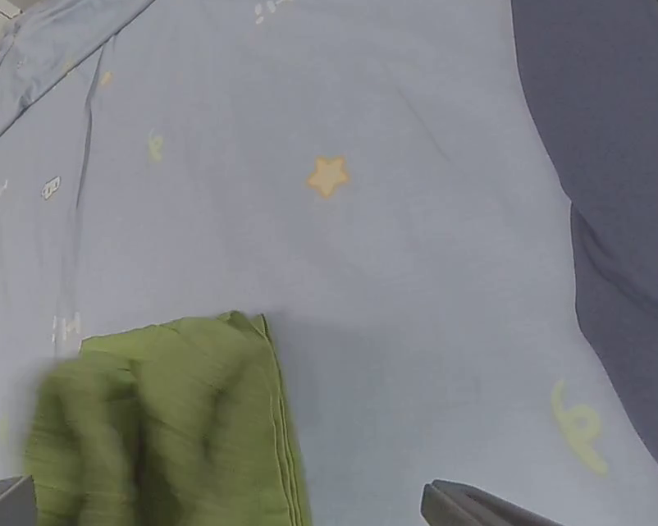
The distance from the camera to the spot at [306, 459] is 26.3 centimeters.
Judging by eye, the spot at [516, 189] is 26.4 centimeters from the camera.
Measured in 3D, the distance from the spot at [501, 405] to the spot at [509, 264] is 8.1 centimeters.
In camera coordinates, the spot at [326, 409] has a depth of 26.9 centimeters.
